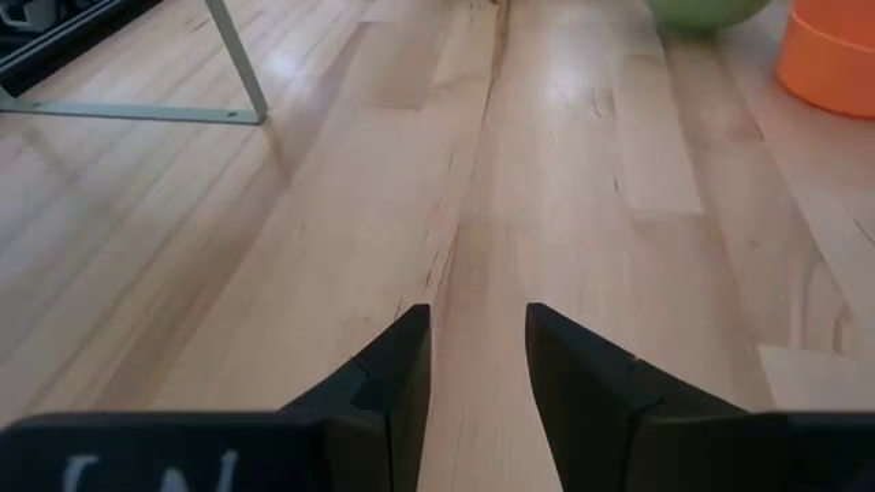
the orange bowl located at (827,52) axial distance ahead of gripper (inches): 8.5
horizontal and vertical fingertip correction for the orange bowl located at (827,52) (inches): right: 9.5, up: 3.1
